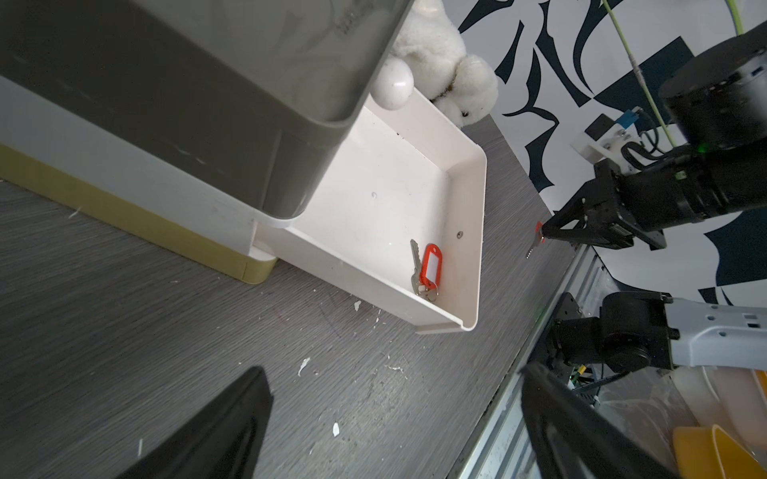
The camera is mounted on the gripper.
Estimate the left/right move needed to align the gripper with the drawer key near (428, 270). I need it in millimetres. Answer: I'd say 38 millimetres right.
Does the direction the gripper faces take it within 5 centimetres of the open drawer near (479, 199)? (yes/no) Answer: no
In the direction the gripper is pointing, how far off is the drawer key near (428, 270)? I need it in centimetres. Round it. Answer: Approximately 16 centimetres.
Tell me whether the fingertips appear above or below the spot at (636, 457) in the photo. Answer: The fingertips appear above the spot at (636, 457) in the photo.
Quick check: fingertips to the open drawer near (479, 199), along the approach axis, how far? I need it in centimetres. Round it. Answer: 21 centimetres in the pointing direction.
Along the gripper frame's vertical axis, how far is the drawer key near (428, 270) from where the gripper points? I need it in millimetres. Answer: Move 68 millimetres down.
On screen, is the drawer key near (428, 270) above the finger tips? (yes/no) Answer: Yes.
